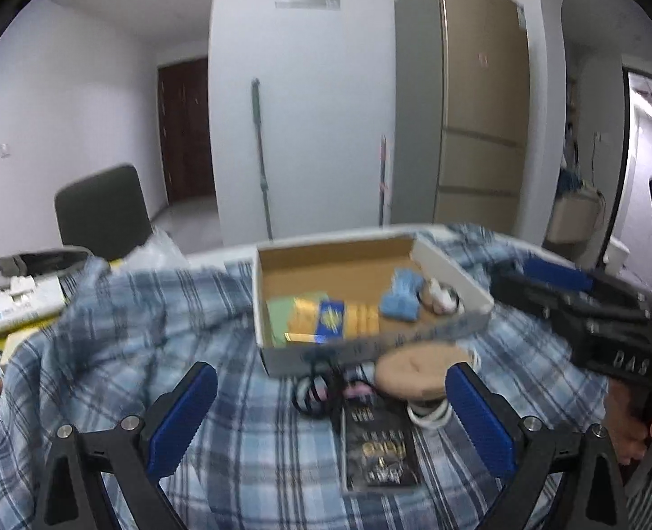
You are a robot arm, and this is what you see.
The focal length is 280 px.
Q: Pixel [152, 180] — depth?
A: 296.8 cm.
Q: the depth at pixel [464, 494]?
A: 11.9 cm.
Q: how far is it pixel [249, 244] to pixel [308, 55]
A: 105.3 cm.
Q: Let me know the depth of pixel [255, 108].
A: 113.6 cm.
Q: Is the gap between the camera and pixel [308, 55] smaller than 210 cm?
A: Yes.
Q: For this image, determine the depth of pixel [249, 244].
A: 146.0 cm.
